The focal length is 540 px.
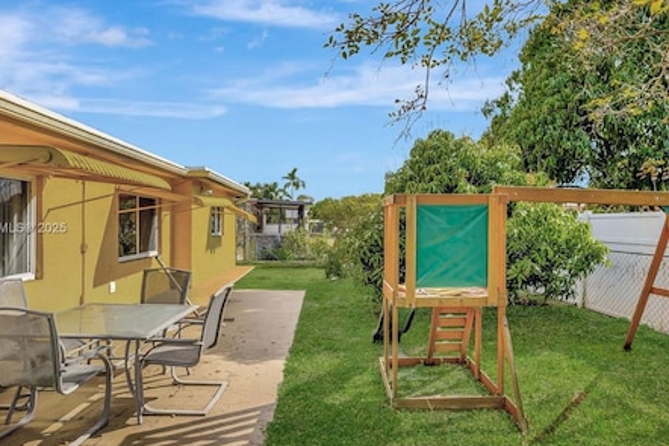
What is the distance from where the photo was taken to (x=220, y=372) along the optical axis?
6.45 m

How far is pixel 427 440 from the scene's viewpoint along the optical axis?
4.31 m

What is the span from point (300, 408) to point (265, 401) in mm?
464

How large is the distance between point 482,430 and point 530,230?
16.4 feet

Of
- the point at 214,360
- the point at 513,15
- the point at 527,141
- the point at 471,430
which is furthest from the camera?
the point at 527,141

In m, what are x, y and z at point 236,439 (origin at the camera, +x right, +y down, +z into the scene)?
(-0.80, 1.79, 4.46)

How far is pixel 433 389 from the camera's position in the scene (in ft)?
18.8

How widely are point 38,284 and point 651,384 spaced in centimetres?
765

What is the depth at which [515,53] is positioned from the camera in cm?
594

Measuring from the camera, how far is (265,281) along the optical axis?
16.5m

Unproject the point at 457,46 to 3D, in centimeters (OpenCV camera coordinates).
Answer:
(132, -188, 570)

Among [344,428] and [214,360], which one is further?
[214,360]

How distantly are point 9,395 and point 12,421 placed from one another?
912 mm

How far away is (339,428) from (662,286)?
6693 millimetres

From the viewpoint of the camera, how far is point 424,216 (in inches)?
198

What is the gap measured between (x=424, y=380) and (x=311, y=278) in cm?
1149

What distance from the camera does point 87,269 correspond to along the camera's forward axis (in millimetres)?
8924

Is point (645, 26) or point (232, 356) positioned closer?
point (645, 26)

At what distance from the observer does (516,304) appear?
11.0 meters

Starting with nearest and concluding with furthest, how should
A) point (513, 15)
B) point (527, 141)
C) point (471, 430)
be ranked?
point (471, 430) < point (513, 15) < point (527, 141)

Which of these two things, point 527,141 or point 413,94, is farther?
point 527,141

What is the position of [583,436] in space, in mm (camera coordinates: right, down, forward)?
(2059, 1763, 4336)

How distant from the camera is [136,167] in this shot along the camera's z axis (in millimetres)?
9338
